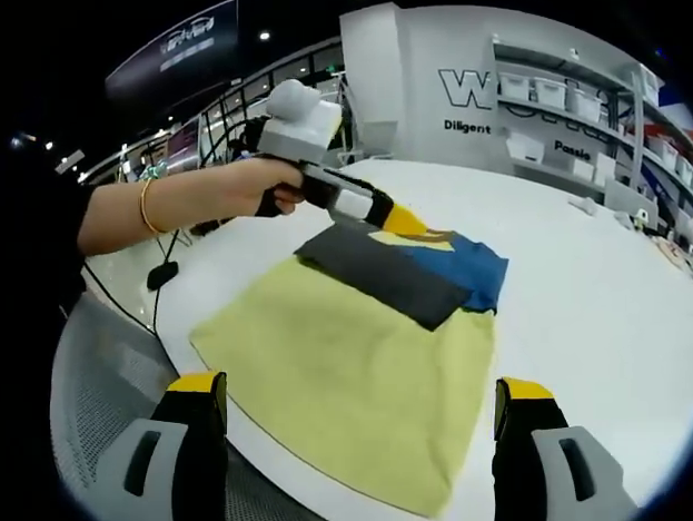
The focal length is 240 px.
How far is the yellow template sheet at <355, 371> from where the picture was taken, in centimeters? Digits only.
22.4

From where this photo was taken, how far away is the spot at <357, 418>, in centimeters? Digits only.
18.0

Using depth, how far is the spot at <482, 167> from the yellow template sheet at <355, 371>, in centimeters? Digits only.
266.9

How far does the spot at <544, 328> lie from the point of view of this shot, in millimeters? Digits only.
213

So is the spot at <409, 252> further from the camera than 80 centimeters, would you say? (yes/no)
No.

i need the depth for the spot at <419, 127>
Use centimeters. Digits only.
231.2

